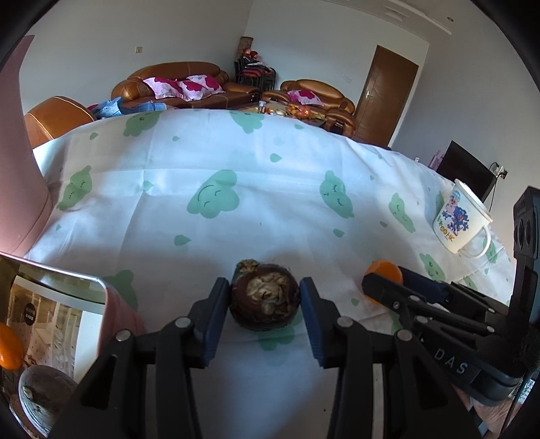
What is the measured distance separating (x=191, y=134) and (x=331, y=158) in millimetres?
176

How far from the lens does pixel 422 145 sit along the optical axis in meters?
2.23

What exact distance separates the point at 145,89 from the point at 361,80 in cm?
356.1

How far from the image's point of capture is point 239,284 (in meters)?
0.11

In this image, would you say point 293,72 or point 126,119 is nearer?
point 126,119

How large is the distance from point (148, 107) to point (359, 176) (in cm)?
137.3

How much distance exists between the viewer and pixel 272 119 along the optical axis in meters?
0.23

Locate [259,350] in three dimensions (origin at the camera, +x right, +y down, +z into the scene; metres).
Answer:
(-0.003, 0.074, 0.113)

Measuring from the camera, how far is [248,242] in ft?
0.56

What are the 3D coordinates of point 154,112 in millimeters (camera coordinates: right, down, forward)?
(-138, -148, 201)

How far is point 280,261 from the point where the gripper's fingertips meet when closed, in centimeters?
3.9

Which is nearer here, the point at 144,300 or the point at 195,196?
the point at 144,300

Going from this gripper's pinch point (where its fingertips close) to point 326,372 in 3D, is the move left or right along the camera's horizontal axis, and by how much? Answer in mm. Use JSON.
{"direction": "right", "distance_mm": 41}

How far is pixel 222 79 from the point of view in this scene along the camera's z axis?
262.8cm

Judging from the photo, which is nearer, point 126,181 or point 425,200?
point 126,181

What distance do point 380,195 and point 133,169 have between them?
0.32 m

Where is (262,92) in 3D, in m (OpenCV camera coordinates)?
(-0.026, -2.477, 3.078)

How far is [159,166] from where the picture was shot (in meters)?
0.20

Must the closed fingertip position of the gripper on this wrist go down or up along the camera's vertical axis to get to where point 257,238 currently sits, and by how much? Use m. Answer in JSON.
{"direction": "up", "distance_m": 0.028}

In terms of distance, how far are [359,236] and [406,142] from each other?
12.631 feet

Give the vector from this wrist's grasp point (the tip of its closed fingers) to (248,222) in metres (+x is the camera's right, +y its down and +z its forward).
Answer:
(-0.014, -0.043, 0.057)

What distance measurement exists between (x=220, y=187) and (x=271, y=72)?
4102mm

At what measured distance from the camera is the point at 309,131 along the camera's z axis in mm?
243

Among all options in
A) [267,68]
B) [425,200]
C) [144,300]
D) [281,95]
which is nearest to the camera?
[144,300]

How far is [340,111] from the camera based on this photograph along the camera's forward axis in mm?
2732

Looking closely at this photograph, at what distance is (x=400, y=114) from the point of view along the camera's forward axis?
9.452 ft

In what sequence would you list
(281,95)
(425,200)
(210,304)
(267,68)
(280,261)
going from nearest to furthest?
(210,304) → (280,261) → (425,200) → (281,95) → (267,68)
